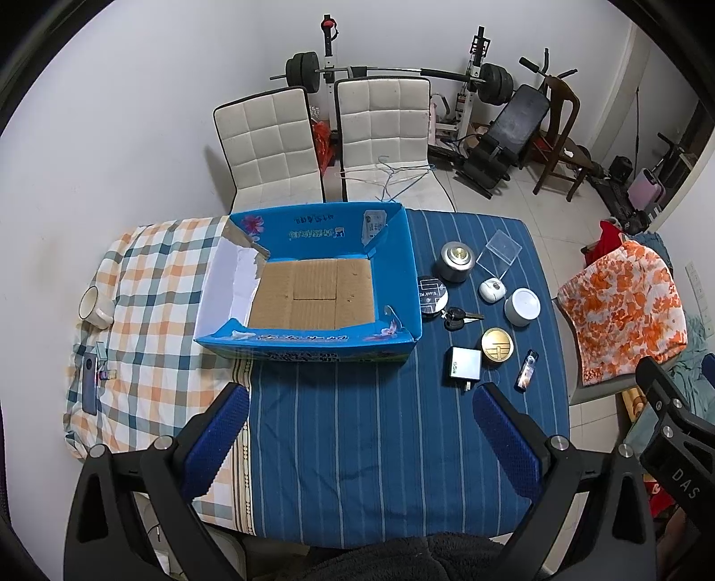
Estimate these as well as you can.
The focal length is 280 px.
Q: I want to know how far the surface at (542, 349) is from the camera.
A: 0.443 m from the camera.
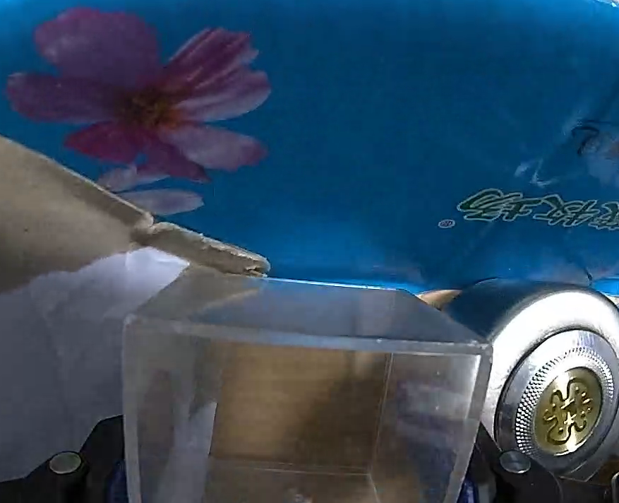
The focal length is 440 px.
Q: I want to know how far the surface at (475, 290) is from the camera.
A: 0.139 m from the camera.
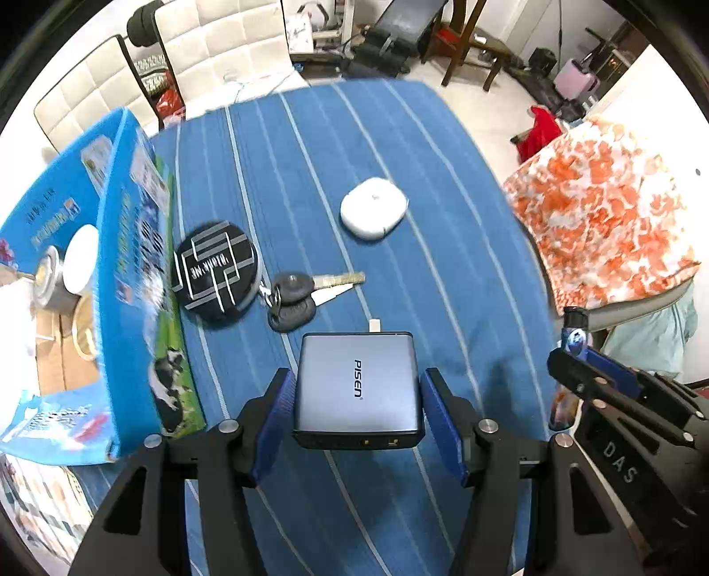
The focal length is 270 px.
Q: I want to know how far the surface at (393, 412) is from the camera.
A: 0.100 m from the camera.
